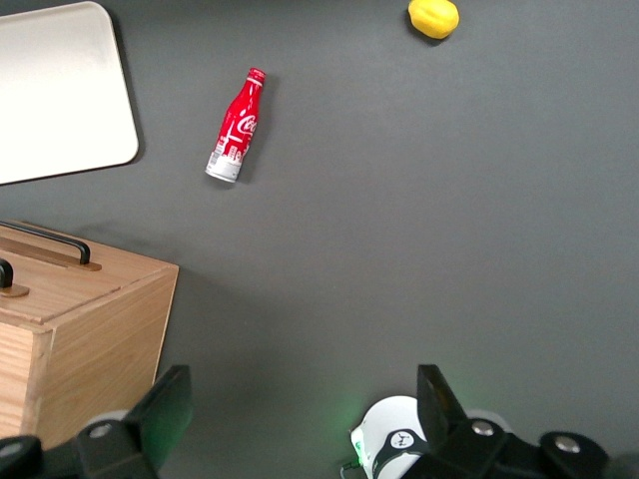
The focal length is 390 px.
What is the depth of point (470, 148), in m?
0.664
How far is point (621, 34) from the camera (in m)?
0.634
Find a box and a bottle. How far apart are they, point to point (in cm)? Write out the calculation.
Box: pixel (83, 326), depth ≈ 43.6 cm
Bottle: pixel (241, 119), depth ≈ 61.6 cm
Offset in the image plane ≈ 32.6 cm
Depth offset = 61.6 − 43.6 = 18.0 cm
Distance = √(offset in the image plane² + depth offset²) = √(32.6² + 18.0²) = 37.2 cm
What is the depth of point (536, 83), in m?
0.647
